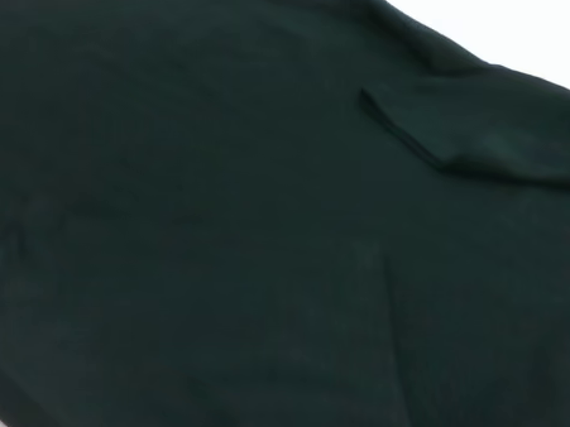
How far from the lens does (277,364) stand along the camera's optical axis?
0.306 meters

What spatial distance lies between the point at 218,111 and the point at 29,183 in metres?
0.139

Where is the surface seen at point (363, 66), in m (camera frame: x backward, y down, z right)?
(-0.563, -0.107, 0.057)

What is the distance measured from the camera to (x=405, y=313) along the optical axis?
1.118ft

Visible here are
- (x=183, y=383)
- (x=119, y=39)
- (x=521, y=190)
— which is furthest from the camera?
(x=119, y=39)

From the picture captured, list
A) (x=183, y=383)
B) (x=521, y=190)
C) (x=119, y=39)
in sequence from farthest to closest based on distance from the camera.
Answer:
(x=119, y=39)
(x=521, y=190)
(x=183, y=383)

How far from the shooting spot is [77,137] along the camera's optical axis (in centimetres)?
44.5

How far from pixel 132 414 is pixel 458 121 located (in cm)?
30.1

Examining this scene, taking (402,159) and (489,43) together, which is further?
(489,43)

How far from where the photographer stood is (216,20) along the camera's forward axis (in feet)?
2.032

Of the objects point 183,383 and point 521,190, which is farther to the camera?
point 521,190

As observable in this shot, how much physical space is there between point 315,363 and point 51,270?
124mm

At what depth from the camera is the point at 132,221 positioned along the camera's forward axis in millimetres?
377

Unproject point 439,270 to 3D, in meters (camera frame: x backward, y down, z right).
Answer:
(-0.368, 0.027, 0.072)

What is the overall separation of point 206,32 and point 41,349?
1.179 feet

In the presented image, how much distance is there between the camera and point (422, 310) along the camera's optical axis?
1.129 ft

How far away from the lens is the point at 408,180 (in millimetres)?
438

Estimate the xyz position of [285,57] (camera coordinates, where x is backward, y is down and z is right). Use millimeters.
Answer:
(-569, -116, 0)

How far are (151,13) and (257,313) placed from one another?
371 mm

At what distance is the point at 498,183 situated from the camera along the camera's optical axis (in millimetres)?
441

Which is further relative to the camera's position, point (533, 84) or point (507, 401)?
point (533, 84)

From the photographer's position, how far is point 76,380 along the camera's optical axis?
0.289 m

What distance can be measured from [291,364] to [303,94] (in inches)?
10.08
